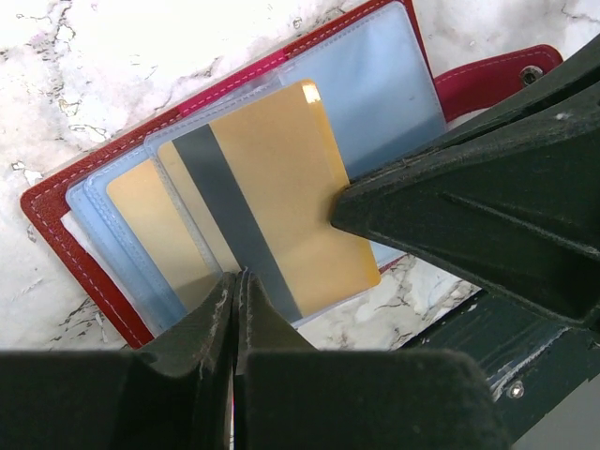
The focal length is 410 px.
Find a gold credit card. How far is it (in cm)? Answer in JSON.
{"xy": [253, 168], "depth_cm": 13.5}
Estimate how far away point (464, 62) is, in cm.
18.2
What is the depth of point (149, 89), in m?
0.13
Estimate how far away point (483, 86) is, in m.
0.17
